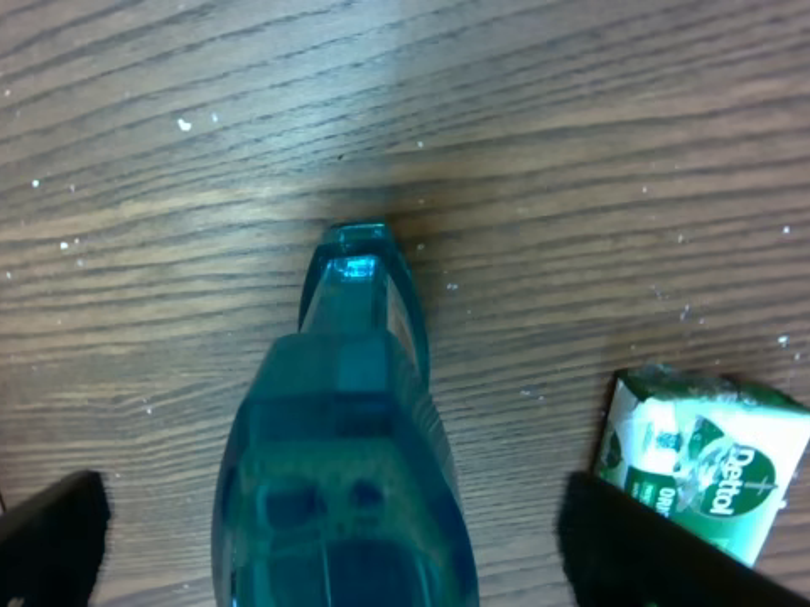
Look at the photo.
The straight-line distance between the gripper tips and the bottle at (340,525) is three centimetres.
